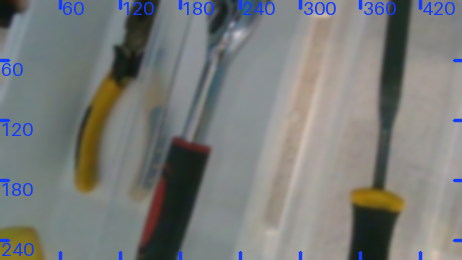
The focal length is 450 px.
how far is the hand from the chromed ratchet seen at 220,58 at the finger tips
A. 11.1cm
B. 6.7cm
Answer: A
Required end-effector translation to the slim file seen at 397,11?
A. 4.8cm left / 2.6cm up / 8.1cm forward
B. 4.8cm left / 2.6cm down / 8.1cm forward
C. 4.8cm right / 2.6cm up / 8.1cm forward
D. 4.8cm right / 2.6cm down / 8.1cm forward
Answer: C
